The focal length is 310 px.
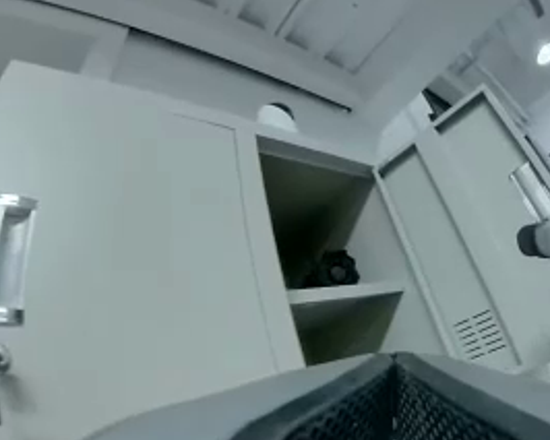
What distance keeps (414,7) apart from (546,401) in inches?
67.78

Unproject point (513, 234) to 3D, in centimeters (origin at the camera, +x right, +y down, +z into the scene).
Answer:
(32.6, 2.5, 34.8)

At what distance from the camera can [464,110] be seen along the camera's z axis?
0.43 m

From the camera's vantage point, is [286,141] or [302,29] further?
[302,29]

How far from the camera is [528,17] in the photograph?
122.87 inches

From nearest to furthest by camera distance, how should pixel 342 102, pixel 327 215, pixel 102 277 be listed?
pixel 102 277 < pixel 327 215 < pixel 342 102

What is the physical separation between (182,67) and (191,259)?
3.562 feet

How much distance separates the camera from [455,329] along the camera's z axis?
41.0 centimetres

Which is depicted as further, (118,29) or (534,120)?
(534,120)

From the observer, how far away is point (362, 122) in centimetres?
162.3

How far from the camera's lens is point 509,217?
13.97 inches

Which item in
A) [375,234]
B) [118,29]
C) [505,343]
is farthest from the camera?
[118,29]

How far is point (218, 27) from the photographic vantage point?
1201 mm

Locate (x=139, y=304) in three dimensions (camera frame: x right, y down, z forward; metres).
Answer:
(-0.116, 0.070, 0.270)

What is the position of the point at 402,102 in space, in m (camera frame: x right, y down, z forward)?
(0.644, -0.637, 1.492)

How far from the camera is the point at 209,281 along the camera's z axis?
0.31 metres

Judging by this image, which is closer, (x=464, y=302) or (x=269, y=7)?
(x=464, y=302)

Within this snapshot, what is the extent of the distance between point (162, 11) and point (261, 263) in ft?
3.86

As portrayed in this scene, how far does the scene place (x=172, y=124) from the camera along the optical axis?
388 millimetres

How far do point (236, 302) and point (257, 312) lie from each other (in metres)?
0.02

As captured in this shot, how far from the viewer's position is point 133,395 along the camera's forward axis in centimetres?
23.0

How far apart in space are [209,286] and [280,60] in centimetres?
126.5

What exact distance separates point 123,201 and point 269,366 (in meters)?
0.21
